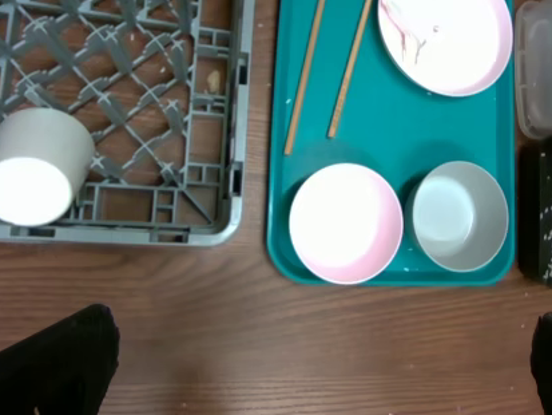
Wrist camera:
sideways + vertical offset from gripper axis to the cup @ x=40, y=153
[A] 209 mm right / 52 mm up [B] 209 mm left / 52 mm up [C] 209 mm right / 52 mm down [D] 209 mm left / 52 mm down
[D] 209 mm left / 52 mm down
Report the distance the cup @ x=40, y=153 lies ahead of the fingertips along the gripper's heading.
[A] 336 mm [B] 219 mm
[B] 219 mm
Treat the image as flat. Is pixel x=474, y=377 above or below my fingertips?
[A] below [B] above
[A] below
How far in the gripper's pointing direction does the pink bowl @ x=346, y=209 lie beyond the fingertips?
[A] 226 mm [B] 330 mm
[B] 330 mm
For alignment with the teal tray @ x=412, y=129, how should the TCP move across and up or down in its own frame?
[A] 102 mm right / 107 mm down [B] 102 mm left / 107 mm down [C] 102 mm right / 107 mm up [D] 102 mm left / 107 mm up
[A] 102 mm right / 107 mm down
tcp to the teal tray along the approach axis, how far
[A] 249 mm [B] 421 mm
[B] 421 mm
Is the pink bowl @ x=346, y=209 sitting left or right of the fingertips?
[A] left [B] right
[B] right
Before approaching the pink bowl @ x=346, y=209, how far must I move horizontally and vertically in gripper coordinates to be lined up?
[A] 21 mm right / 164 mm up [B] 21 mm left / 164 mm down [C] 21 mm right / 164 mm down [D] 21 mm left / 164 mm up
[C] 21 mm right / 164 mm down
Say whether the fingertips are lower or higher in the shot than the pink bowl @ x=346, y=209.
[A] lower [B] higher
[A] lower
